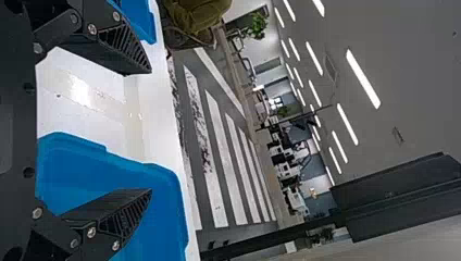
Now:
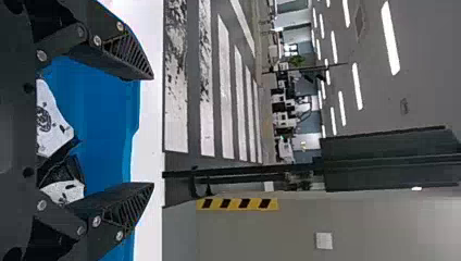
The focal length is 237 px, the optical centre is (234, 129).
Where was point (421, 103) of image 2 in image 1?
[412, 129]
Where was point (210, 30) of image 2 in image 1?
[201, 105]
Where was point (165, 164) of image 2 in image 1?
hidden
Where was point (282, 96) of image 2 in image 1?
[279, 147]
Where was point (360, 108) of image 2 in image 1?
[356, 143]
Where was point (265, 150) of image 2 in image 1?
[276, 205]
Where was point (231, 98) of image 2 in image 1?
[231, 162]
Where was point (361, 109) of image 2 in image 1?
[358, 144]
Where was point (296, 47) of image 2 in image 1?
[280, 99]
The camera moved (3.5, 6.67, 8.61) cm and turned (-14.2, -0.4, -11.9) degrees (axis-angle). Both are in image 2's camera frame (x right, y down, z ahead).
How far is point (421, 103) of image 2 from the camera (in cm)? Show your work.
Match in image 1: (412, 129)
Lens distortion: small
Corrected for the turn = (412, 129) rotated by (14.2, 0.4, 11.9) degrees = (419, 108)
Shift in y = 108 - 103 = 5 px, too small to triangulate
Depth by eye ~ 327.9 cm
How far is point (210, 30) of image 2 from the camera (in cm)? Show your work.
Match in image 1: (201, 105)
Lens distortion: small
Corrected for the turn = (201, 105) rotated by (14.2, 0.4, 11.9) degrees = (213, 37)
Shift in y = 37 - 30 = 7 px, too small to triangulate
Depth by eye ~ 327.9 cm
